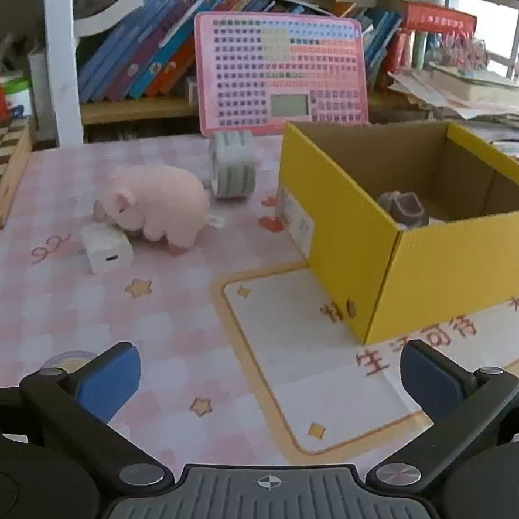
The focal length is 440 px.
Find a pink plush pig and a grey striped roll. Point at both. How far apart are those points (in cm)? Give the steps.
Pink plush pig: pixel (159, 206), depth ≈ 41.5 cm
Grey striped roll: pixel (232, 165), depth ≈ 49.3 cm
Offset across the image ≈ 8.3 cm
Depth offset = 49.3 - 41.5 = 7.8 cm
Total distance = sqrt(offset across the image^2 + depth offset^2) = sqrt(8.3^2 + 7.8^2) = 11.4 cm
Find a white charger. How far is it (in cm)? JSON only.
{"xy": [106, 250], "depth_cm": 40.3}
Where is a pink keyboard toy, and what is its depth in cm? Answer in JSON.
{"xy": [282, 74], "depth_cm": 72.2}
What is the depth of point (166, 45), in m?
0.70
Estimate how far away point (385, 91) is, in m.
0.88
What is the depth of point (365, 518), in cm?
5.0
